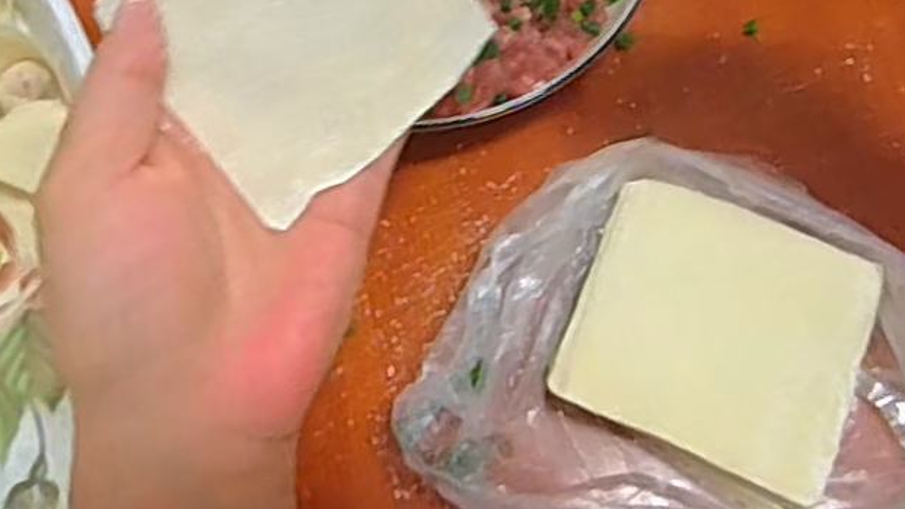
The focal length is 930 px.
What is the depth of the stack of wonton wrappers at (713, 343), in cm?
31.5
